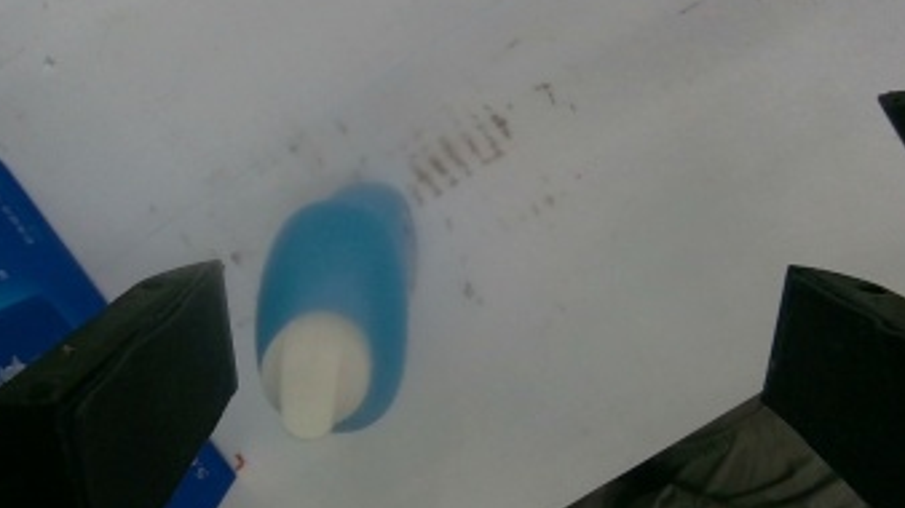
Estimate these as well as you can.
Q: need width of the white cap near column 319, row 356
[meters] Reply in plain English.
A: The physical width of the white cap near column 319, row 356 comes out to 0.033 meters.
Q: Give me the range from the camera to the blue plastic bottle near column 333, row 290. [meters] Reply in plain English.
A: Along the camera's viewing axis, the blue plastic bottle near column 333, row 290 is 0.189 meters out.
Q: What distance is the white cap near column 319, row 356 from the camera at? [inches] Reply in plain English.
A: From where the picture was taken, the white cap near column 319, row 356 is about 6.8 inches away.
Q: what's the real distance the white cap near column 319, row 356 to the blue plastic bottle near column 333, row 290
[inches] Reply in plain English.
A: The 3D distance between the white cap near column 319, row 356 and the blue plastic bottle near column 333, row 290 comes to 1.0 inches.
